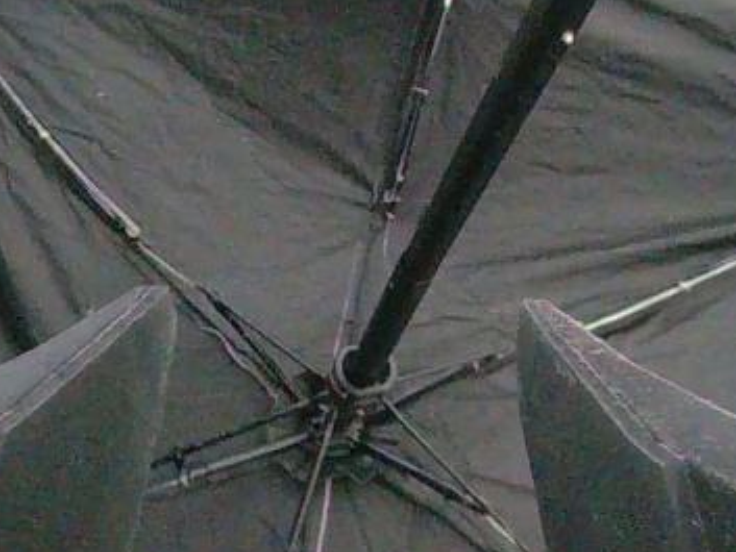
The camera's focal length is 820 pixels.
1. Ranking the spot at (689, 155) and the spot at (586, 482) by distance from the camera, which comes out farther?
spot at (689, 155)
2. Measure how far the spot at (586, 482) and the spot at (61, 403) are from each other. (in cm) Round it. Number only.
6
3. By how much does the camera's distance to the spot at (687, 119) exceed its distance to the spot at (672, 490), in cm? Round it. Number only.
42
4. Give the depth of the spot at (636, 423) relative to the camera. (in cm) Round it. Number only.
9
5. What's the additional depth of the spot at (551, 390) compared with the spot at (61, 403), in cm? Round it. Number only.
2
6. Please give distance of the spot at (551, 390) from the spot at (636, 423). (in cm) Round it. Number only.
3
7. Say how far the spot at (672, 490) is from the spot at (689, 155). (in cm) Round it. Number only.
46
